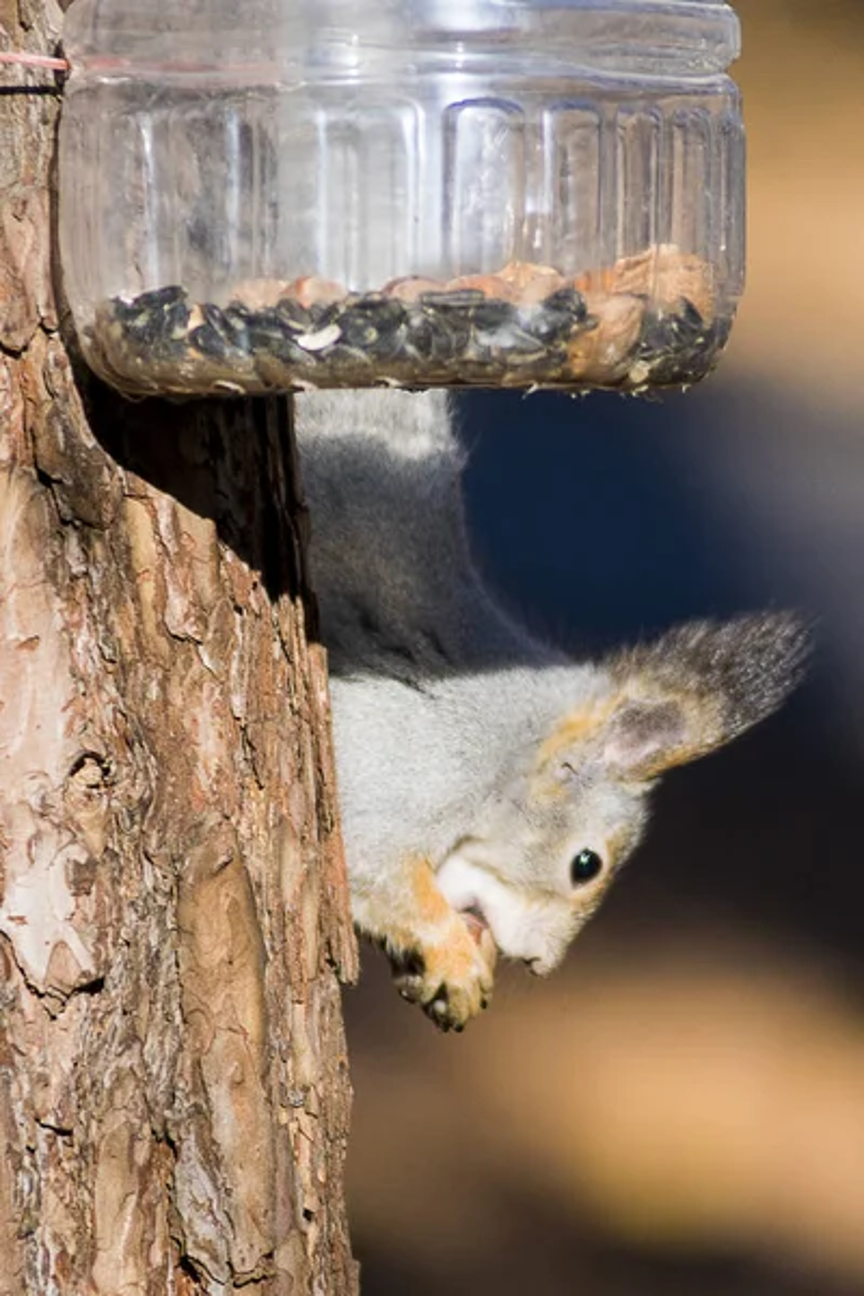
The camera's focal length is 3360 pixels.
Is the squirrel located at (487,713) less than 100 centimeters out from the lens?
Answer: yes
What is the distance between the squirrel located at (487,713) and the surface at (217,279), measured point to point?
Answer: 23 centimeters
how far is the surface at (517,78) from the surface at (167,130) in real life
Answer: 6 centimeters
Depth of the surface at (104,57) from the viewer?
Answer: 57 centimeters
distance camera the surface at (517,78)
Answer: 57 centimeters
